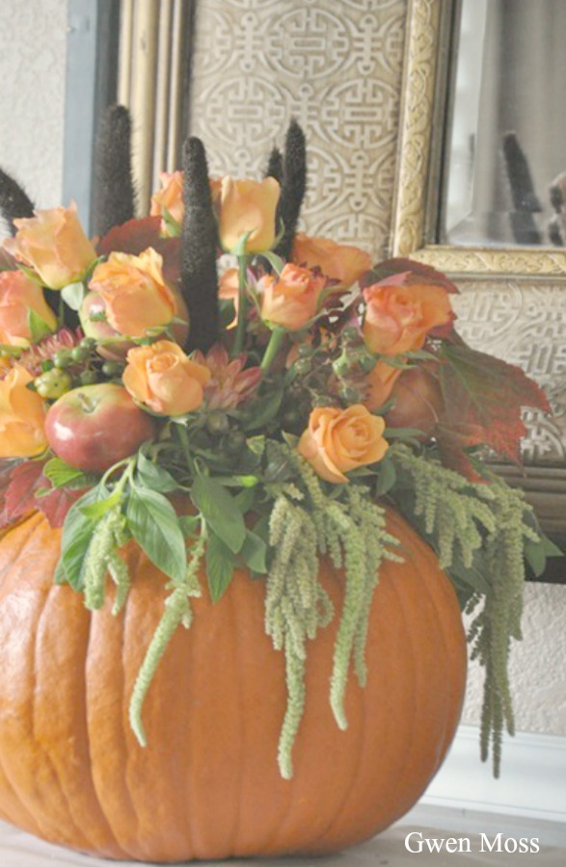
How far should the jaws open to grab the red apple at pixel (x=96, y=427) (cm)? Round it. About 7 centimetres
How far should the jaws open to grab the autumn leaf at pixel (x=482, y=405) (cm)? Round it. About 9 centimetres
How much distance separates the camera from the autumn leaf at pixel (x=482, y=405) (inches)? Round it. About 51 inches
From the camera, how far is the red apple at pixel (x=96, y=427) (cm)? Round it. About 117 centimetres
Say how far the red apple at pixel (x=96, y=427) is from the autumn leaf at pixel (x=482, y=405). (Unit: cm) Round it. About 30 centimetres
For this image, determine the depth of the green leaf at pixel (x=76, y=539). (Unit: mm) About 1170 millimetres
